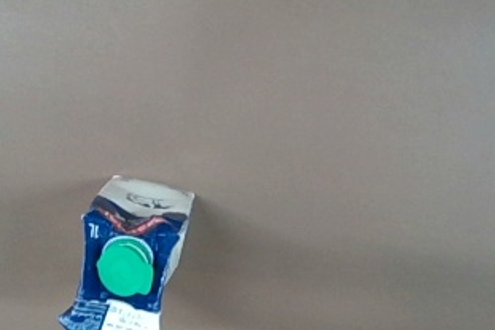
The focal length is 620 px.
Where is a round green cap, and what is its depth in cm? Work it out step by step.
Position in the image: (126, 262)
Edges: (125, 236), (125, 295)
Size in the image = 295 − 236 = 59 px
Real size ≈ 3.4 cm
Depth = focal length × real size ÷ size in the image = 620 × 3.4 ÷ 59 = 35.7 cm
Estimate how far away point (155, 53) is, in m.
0.54
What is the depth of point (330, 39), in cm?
53.7
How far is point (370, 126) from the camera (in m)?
0.54
